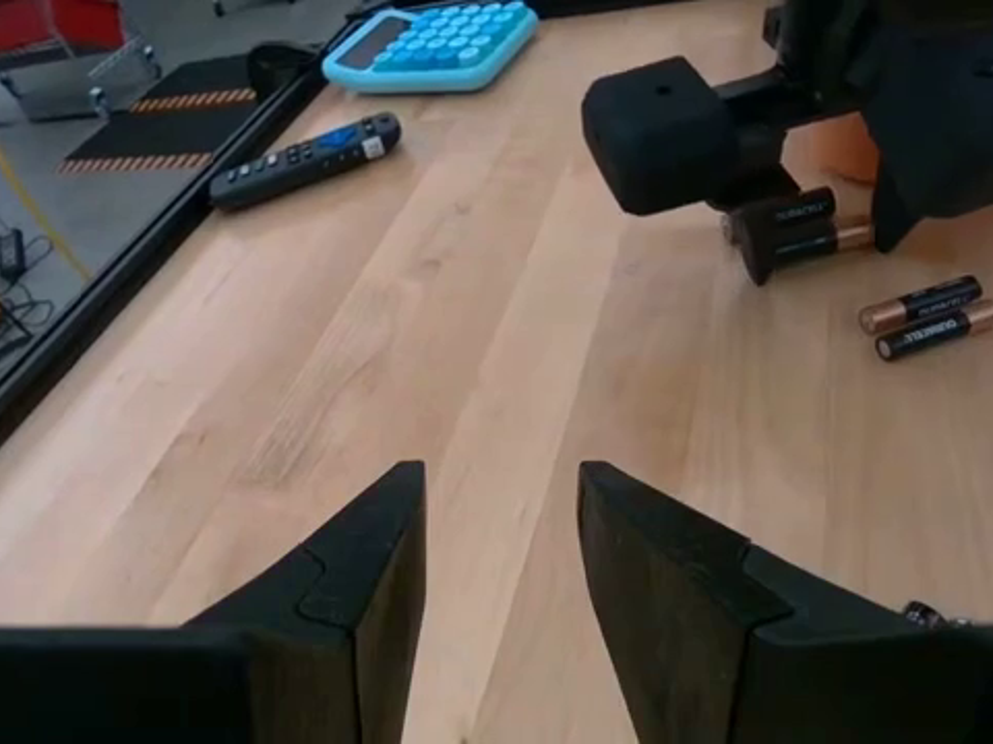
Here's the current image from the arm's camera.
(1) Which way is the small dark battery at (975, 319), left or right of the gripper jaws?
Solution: Right.
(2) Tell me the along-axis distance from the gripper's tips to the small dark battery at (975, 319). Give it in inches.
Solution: 5.6 inches.
